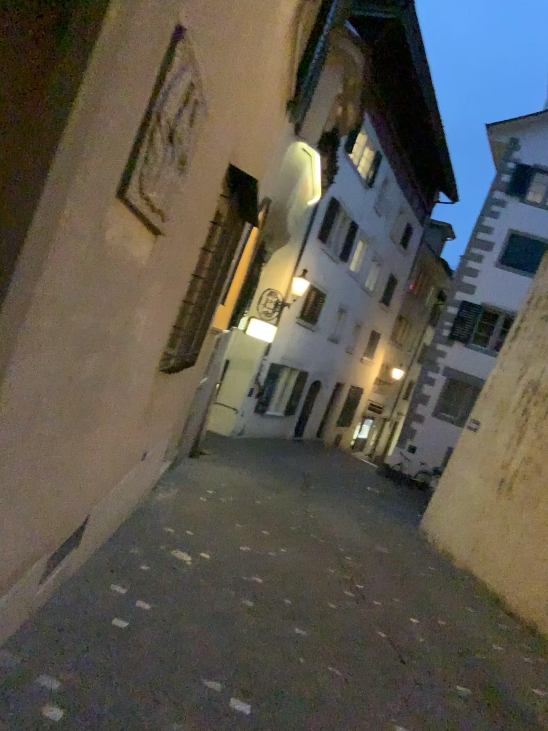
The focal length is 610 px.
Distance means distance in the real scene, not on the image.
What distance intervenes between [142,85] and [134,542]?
3738mm

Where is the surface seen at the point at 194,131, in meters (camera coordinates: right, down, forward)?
(-0.36, -1.04, 2.79)

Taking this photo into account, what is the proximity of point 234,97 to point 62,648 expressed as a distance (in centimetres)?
302

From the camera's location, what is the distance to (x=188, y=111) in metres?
2.46

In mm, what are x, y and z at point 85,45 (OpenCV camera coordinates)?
(-432, -719, 1403)

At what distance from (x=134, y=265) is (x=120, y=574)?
2.32 m

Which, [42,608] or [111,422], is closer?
[42,608]

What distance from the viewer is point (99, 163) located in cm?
177

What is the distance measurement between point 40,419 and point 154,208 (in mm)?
945

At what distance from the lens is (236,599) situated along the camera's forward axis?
4457mm

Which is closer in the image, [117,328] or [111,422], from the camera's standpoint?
[117,328]

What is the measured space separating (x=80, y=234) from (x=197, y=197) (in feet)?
5.96

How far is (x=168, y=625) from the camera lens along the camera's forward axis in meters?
3.53

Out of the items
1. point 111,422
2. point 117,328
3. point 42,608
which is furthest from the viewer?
point 111,422

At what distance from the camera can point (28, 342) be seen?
169 cm

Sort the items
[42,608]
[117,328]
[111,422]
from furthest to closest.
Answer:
[111,422]
[42,608]
[117,328]

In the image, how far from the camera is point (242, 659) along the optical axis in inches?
137

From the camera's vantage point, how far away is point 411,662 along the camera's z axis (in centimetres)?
456

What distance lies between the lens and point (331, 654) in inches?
163

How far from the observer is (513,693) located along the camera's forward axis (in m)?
4.54

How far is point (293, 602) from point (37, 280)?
4074 millimetres

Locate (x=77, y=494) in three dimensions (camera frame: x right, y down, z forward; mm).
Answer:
(-1036, 720, 3217)
